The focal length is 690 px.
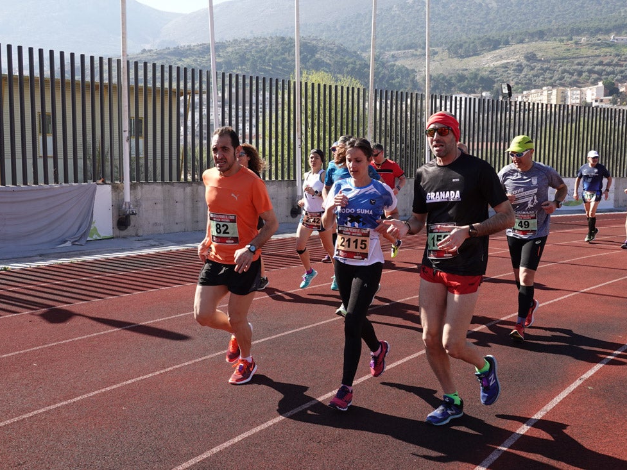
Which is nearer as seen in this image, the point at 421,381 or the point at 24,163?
the point at 421,381

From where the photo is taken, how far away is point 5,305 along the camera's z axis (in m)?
9.31

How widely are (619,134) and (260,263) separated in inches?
1276

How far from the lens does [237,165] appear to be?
5743 mm

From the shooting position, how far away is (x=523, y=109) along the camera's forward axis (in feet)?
96.6

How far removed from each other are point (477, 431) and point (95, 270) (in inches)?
354

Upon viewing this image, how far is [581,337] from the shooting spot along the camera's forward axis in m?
7.53

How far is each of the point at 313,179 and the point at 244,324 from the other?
15.9ft

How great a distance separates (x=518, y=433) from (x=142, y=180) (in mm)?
14648

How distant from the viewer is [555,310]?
8939 mm

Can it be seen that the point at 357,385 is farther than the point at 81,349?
No

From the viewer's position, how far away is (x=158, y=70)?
1934 cm

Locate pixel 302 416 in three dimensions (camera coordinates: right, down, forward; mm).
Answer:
(-81, 1356, 5145)

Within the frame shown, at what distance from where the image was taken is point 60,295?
998 cm

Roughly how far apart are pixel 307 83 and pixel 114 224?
26.6 ft

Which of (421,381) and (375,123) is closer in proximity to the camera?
(421,381)

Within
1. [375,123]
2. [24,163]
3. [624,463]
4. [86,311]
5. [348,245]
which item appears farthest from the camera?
[375,123]

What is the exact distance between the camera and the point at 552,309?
9.01m

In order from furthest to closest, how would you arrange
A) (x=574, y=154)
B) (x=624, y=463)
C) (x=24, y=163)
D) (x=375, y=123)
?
(x=574, y=154), (x=375, y=123), (x=24, y=163), (x=624, y=463)

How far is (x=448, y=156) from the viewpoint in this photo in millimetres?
4857

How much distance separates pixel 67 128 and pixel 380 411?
44.2 feet

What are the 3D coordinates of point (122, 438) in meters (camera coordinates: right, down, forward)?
(-1.30, 1.39, 4.71)

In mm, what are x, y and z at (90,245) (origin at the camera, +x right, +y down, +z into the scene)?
(-4981, 243, 15403)
